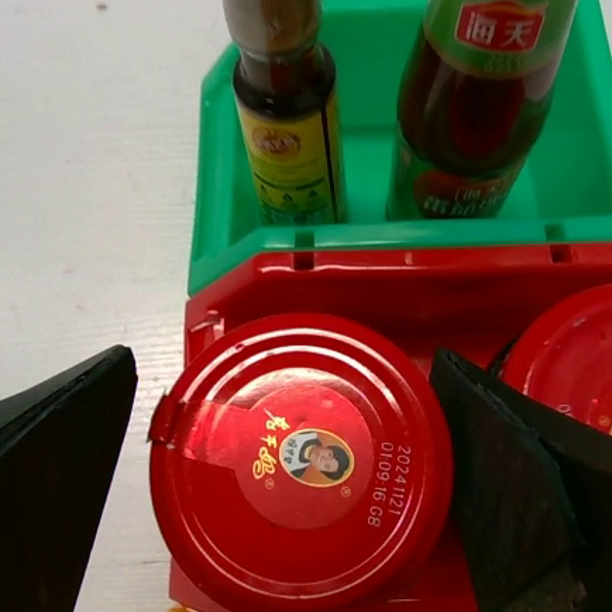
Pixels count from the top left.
> what's the side-to-side gap from the fingers to the red-lidded jar near column 302, row 447
Right: 0.6 centimetres.
> I need the approach-axis distance from the fingertips to the thin dark bottle near column 284, row 76.
8.6 centimetres.
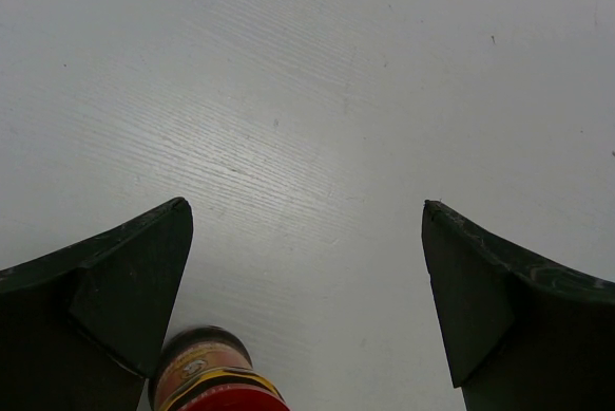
> what's the side-to-side gap from the fingers to the red-lidded jar
Left: 5.0 centimetres.
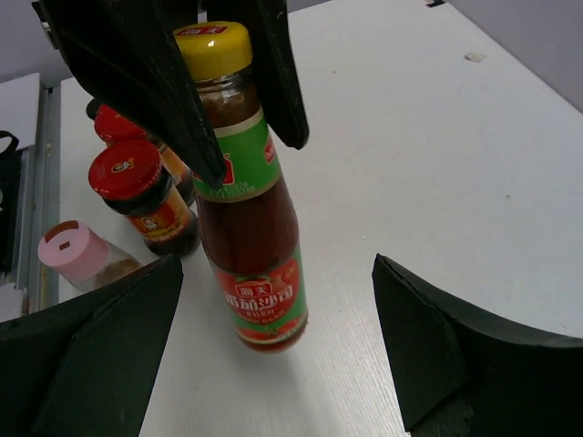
> what's the side-to-side gap from the fingers to the red-lidded jar near column 128, row 175
Left: 13.8 centimetres.
